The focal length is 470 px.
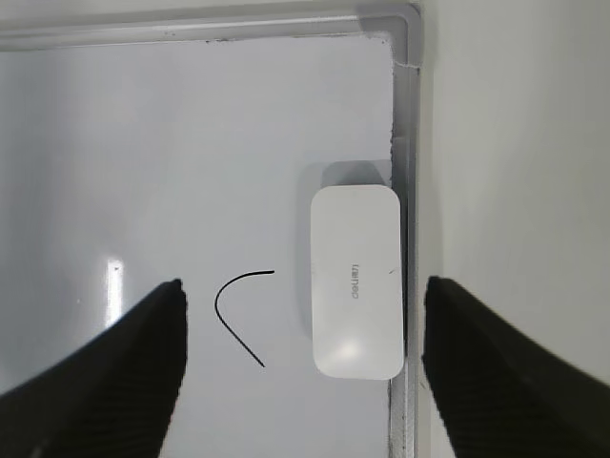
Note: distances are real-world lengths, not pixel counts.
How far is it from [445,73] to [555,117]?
0.081 m

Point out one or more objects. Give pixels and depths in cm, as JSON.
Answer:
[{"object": "eraser", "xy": [356, 281], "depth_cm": 33.8}]

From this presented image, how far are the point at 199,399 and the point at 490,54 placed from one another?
1.099 feet

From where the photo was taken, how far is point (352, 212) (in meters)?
0.341

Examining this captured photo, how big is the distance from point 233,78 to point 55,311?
0.239 metres

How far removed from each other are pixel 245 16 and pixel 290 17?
0.117ft

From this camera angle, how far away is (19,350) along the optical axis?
1.287ft

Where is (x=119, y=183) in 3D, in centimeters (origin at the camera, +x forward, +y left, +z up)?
(37.8, 15.1, 2.2)

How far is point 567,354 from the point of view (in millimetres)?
327

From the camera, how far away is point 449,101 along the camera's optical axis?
1.115 feet

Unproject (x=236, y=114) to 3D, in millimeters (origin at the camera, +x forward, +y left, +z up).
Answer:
(361, 54, 75)

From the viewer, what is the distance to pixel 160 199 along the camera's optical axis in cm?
37.2

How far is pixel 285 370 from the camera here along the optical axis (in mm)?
353

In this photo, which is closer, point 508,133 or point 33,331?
point 508,133

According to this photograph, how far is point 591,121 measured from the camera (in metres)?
0.325

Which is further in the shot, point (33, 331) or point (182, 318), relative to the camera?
point (33, 331)

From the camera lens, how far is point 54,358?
387 mm

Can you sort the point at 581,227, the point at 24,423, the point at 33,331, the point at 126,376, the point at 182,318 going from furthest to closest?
1. the point at 33,331
2. the point at 581,227
3. the point at 182,318
4. the point at 126,376
5. the point at 24,423
